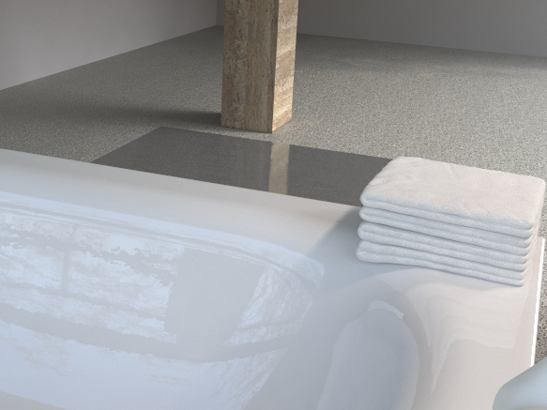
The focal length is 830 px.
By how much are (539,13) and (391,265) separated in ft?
19.8

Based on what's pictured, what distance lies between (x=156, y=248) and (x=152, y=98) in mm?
3245

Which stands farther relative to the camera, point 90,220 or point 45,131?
point 45,131

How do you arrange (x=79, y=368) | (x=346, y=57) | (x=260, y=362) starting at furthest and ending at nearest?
(x=346, y=57) > (x=79, y=368) > (x=260, y=362)

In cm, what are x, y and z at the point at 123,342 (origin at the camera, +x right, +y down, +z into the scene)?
(-33, 30, 183)

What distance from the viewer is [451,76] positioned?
6074 millimetres

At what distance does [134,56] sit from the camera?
20.3 feet

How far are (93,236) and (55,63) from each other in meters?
3.88

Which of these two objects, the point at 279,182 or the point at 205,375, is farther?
the point at 279,182

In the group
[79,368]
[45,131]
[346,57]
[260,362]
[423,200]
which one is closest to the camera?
[423,200]

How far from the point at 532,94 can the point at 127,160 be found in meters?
3.08

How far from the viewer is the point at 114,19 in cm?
611

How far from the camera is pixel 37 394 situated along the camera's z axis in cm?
184

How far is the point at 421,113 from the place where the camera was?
4.91 metres

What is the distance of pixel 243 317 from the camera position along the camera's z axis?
176 centimetres

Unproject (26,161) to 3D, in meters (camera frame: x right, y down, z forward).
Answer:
(-0.61, -0.11, 2.04)

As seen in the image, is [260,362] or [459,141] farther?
[459,141]

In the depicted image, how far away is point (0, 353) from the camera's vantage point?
1.89 meters

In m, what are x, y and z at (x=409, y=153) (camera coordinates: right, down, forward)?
(0.67, -0.25, 4.11)

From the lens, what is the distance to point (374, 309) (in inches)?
61.7

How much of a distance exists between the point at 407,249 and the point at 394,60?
5218mm

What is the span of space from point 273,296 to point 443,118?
3.32 m

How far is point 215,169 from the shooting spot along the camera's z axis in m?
3.71
